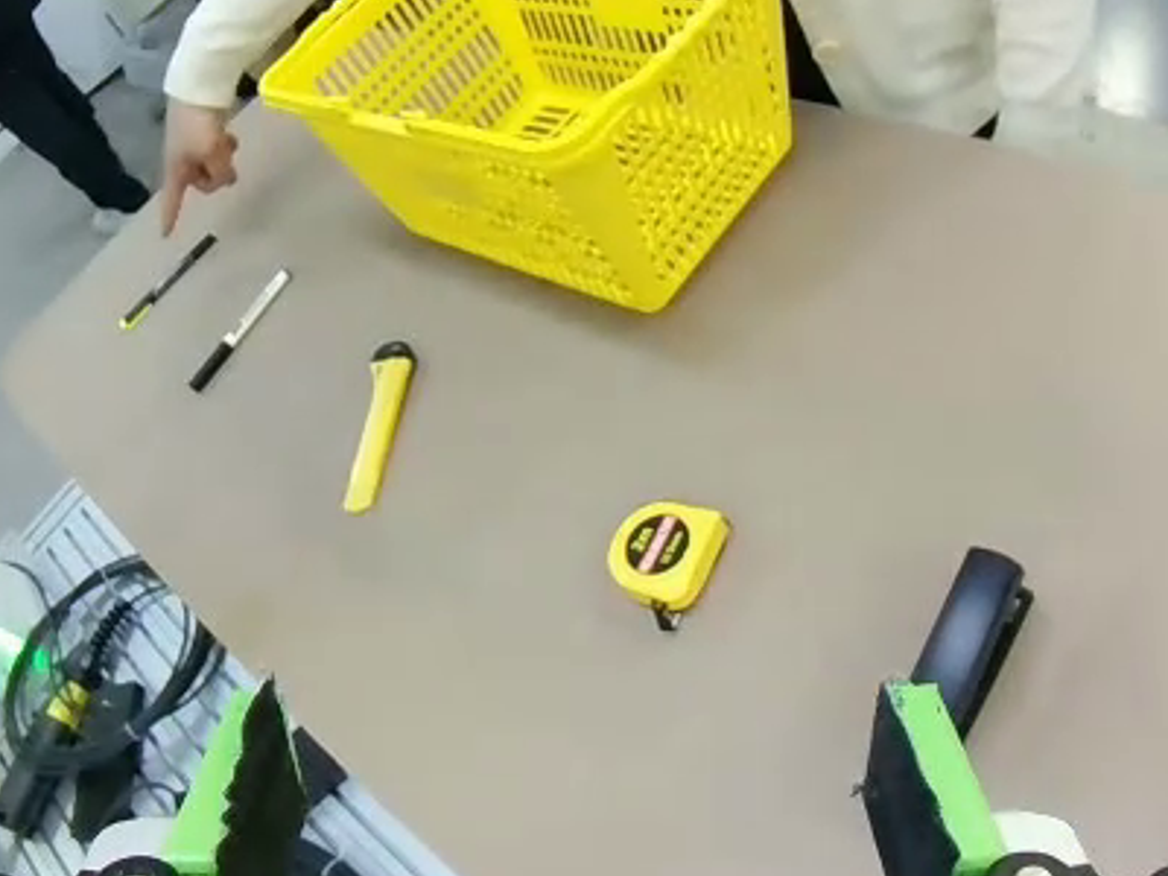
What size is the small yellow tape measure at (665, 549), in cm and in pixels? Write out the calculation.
True span ≈ 5.9 cm
Edges: (640, 601), (687, 506)
Span in the image = √((687 − 640)² + (601 − 506)²) = 106 px
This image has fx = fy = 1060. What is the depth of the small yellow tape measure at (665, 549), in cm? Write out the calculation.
Depth = focal length × true span ÷ span in the image = 1060 × 5.9 ÷ 106 = 59.0 cm
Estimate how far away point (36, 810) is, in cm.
69.1
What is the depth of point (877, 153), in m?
0.741
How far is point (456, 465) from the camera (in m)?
0.774
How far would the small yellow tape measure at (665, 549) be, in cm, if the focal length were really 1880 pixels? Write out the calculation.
Depth = focal length × true span ÷ span in the image = 1880 × 5.9 ÷ 106 = 104.6 cm
